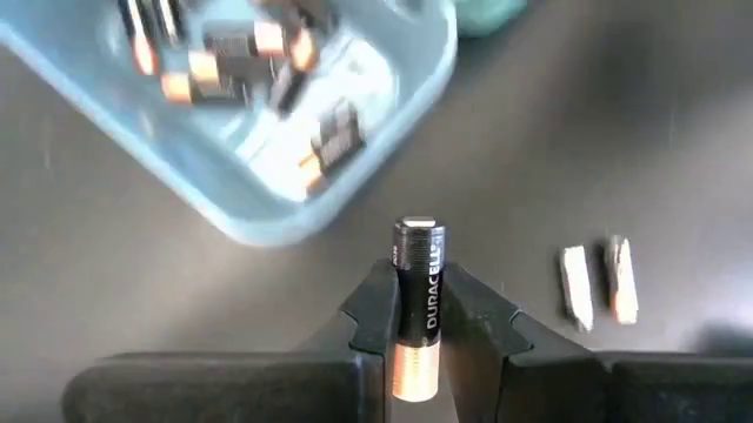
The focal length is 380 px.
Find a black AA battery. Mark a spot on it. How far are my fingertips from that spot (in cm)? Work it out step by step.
Where the fingertips would meet: at (415, 282), depth ≈ 11.0 cm
Black AA battery: at (419, 230), depth ≈ 9.3 cm
Forward = object depth - fingertip depth = 9.3 - 11.0 = -1.7 cm
Right of the fingertips ≈ 0.0 cm
Down from the fingertips ≈ -1.5 cm
Straight-line distance = sqrt(forward^2 + right^2 + down^2) = sqrt((-1.7)^2 + 0.0^2 + (-1.5)^2) = 2.3 cm
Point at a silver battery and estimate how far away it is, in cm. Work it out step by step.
Pixel: (577, 283)
Opposite edges: (571, 246), (582, 330)
Size in the image = sqrt((582 - 571)^2 + (330 - 246)^2) = 85 px
Physical size ≈ 5.7 cm
Depth = focal length * physical size / size in the image = 380 * 5.7 / 85 = 25.5 cm
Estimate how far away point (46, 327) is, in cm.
24.3
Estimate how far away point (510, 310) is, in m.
0.075
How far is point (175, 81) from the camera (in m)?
0.232
